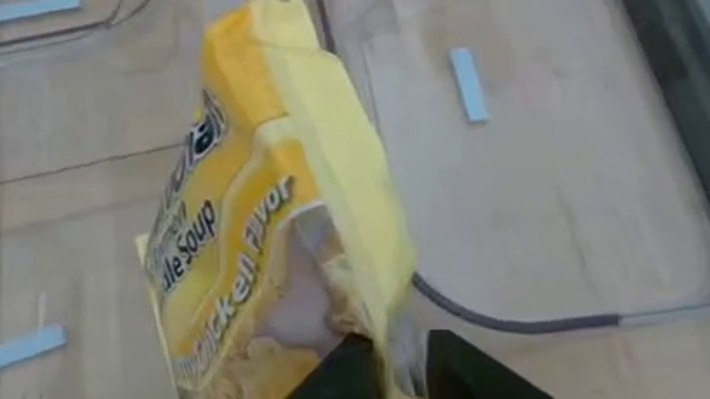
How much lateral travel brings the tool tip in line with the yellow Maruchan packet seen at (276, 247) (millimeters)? left by 24 millimeters
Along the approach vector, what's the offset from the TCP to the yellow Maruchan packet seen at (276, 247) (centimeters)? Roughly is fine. 1 centimeter
